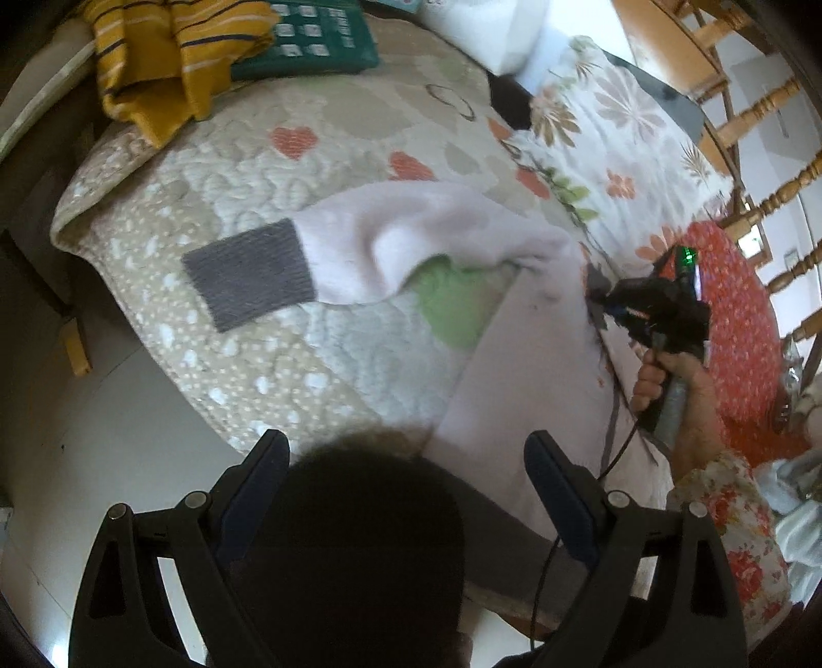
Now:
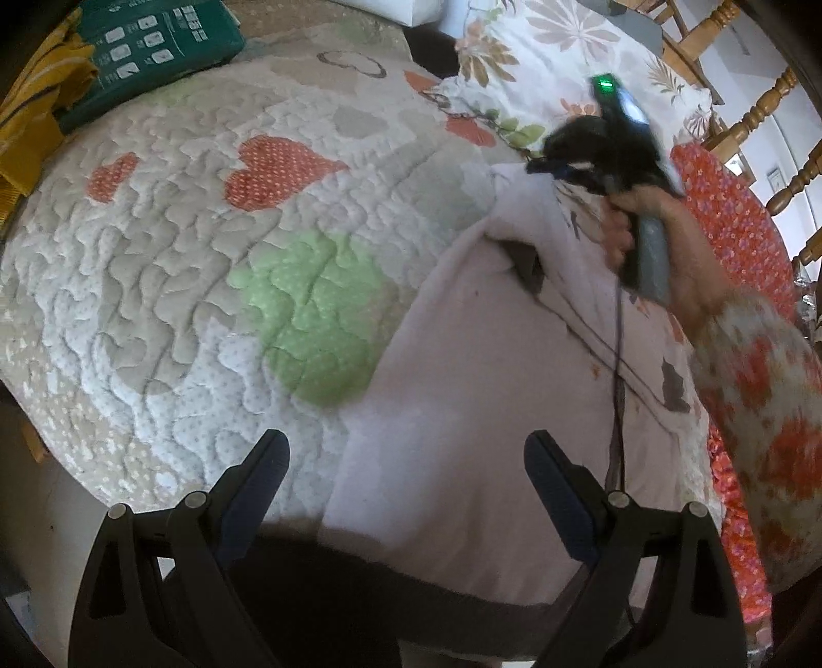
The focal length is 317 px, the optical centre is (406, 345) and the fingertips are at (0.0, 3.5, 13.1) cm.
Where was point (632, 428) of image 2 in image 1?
[622, 436]
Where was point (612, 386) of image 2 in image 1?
[611, 397]
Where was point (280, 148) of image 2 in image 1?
[415, 167]
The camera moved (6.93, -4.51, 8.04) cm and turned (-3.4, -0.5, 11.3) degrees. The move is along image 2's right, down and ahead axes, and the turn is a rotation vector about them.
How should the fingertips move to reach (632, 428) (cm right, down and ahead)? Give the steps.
Match in image 1: (622, 436)
Lens distortion: too large to triangulate
Estimated depth ~ 25.1 cm
Right of the camera ~ 22.6 cm
Down from the camera ~ 8.4 cm
Offset = (right, down, depth) - fingertips = (22.6, 8.4, 25.1) - (0.0, 3.5, 13.1) = (22.6, 4.9, 12.0) cm
Between the fingers? no
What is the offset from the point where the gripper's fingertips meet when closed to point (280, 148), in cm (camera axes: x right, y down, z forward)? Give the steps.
Match in image 1: (415, 167)
Lens distortion: too large to triangulate
Estimated depth ~ 19.0 cm
Right of the camera ~ -9.4 cm
Down from the camera ~ -14.7 cm
Offset = (right, down, depth) - fingertips = (-9.4, -14.7, 19.0) - (0.0, 3.5, 13.1) = (-9.4, -18.2, 5.9) cm
Between the fingers? no
